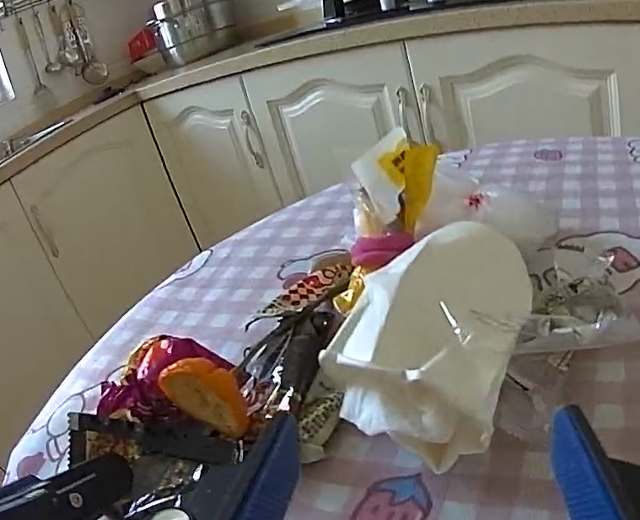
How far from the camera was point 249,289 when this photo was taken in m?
0.326

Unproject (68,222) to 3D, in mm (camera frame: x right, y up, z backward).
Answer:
(-626, 98, -1177)

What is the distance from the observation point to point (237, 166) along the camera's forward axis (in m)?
1.237

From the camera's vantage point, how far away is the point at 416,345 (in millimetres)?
162

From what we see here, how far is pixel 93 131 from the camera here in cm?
120.9

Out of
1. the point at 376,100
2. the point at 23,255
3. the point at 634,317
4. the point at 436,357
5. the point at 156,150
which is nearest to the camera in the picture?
the point at 436,357

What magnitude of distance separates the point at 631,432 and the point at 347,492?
10.5 cm

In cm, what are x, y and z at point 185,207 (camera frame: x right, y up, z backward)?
(-39.0, 15.0, -145.7)

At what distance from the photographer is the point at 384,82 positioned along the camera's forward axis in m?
0.888

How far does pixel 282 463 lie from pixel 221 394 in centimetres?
9.7

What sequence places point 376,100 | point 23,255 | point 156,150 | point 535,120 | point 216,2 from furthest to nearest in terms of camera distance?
point 216,2, point 156,150, point 23,255, point 376,100, point 535,120

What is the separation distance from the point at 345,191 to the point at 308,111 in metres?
0.665

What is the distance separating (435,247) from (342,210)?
190 mm

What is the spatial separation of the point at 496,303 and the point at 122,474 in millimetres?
154

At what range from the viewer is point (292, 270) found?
1.082 feet

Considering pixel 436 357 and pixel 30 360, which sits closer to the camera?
pixel 436 357

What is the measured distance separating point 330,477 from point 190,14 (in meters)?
1.588

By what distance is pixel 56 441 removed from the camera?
252 millimetres

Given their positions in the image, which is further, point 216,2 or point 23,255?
point 216,2

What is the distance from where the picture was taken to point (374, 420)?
16.6 centimetres

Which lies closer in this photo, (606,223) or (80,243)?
(606,223)

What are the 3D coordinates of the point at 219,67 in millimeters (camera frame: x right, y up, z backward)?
(-234, 420, -1084)

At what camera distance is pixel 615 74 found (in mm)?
644
